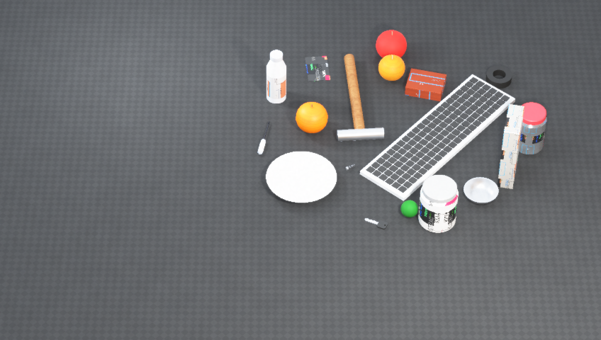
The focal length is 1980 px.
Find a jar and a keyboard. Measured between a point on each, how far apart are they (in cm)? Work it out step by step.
Jar: pixel (533, 128), depth ≈ 459.4 cm
Keyboard: pixel (437, 137), depth ≈ 467.6 cm
Difference across the image ≈ 21.7 cm
Depth difference = 467.6 − 459.4 = 8.2 cm
Distance = √(difference across the image² + depth difference²) = √(21.7² + 8.2²) = 23.2 cm
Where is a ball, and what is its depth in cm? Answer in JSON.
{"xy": [409, 208], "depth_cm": 449.4}
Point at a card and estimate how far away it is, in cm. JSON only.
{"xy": [317, 69], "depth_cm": 485.9}
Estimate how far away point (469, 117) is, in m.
4.72
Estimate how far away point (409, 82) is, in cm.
479.0
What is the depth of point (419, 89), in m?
4.77
